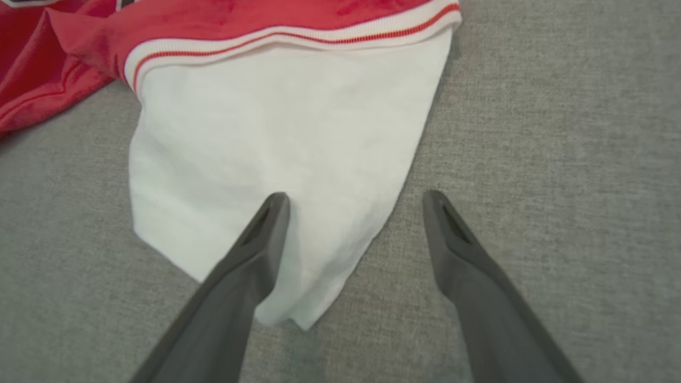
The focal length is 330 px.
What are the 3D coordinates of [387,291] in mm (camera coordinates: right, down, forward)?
(15, 32, 107)

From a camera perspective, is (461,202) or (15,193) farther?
(15,193)

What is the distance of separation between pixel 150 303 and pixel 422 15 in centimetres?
15.5

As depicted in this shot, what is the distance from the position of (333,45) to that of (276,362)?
4.67 inches

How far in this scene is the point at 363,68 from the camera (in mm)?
122

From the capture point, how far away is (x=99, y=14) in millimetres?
186

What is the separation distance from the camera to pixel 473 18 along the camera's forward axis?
0.441 ft

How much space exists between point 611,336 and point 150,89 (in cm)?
17.2

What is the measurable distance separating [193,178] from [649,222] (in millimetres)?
145

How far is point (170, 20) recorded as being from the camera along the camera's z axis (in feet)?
0.451

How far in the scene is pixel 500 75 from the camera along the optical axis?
122 mm

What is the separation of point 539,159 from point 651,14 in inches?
3.15

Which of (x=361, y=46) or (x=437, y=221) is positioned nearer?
(x=437, y=221)

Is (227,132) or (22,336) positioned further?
(22,336)

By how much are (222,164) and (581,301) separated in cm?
11.7

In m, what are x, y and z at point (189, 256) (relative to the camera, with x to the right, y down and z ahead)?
(-0.051, 0.022, 0.112)

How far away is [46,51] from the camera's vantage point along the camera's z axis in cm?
17.7

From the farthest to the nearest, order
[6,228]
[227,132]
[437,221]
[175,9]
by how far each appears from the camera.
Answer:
[6,228], [175,9], [227,132], [437,221]

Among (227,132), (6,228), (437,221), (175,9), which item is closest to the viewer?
(437,221)

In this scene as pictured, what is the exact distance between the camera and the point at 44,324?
0.467ft

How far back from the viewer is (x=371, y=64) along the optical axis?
12.2 centimetres

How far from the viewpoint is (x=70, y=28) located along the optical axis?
15.3 cm

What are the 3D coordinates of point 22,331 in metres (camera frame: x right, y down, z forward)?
(-0.144, 0.063, 0.145)
